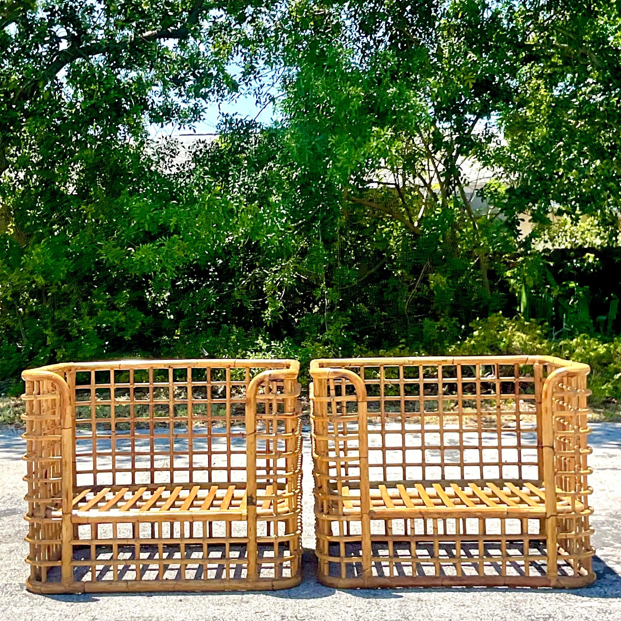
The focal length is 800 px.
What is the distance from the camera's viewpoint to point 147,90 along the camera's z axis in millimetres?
8960

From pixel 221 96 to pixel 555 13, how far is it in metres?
4.02

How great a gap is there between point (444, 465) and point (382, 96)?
5.34 meters

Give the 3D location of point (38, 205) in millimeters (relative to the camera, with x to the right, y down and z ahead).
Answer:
(-3149, -1217, 9296)

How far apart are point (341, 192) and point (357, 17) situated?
2278 millimetres

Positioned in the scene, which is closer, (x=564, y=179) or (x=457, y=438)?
(x=457, y=438)

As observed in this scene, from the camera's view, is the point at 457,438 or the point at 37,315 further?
the point at 37,315

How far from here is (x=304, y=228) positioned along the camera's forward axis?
897 cm

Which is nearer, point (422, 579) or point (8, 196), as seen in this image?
point (422, 579)

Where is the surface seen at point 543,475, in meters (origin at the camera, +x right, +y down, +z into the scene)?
(1.06, 0.75, 3.66)

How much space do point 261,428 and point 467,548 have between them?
4151mm

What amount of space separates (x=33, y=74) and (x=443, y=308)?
5.36 metres

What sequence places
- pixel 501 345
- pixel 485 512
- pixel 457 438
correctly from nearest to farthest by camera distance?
pixel 485 512 → pixel 457 438 → pixel 501 345

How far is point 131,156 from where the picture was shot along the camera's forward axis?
9007 mm

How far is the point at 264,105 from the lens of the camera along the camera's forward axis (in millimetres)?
9288

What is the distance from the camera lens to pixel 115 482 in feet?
13.5

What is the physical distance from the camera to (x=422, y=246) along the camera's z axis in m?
9.53

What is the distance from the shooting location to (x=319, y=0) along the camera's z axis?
909cm

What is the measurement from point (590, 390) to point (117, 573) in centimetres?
200

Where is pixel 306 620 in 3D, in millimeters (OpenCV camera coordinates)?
(-13, 1073, 2780)

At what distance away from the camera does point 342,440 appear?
10.6ft

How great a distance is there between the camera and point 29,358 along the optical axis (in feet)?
31.3

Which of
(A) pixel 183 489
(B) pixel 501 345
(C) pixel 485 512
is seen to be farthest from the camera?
(B) pixel 501 345
